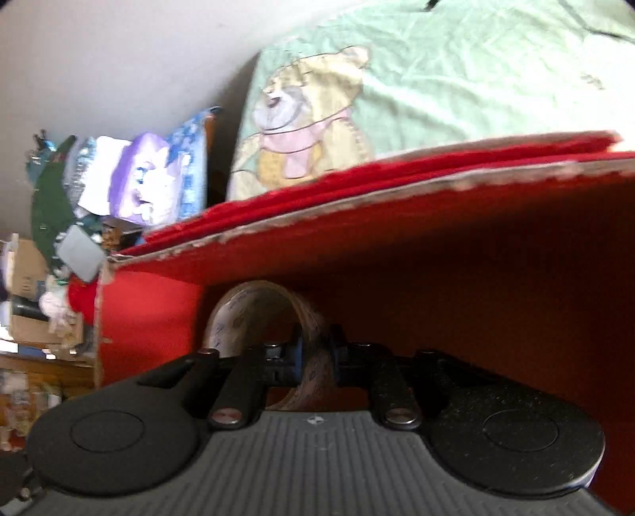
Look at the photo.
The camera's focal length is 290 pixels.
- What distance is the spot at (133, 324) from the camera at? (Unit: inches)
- about 6.4 inches
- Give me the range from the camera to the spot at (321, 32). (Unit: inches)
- about 12.6 inches
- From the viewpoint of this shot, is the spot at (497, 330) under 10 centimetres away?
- no
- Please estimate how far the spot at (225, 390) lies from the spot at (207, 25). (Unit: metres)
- about 0.499 metres
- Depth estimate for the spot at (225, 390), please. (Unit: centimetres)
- about 6.6 centimetres
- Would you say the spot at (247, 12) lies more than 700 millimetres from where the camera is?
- no
